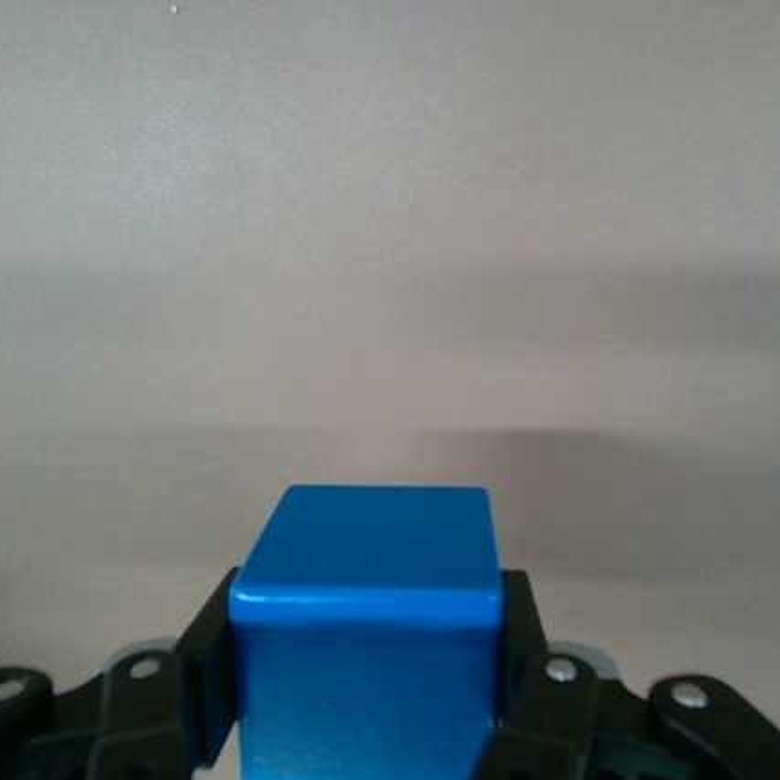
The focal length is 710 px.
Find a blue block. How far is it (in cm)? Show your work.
Pixel: (364, 595)
Edges: (233, 635), (499, 635)
Span in pixels = 499 - 233 = 266 px
True span ≈ 4.7 cm
Depth = focal length * true span / span in pixels = 710 * 4.7 / 266 = 12.5 cm
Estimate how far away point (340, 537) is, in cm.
14.4
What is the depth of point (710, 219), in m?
0.241
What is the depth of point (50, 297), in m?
0.266
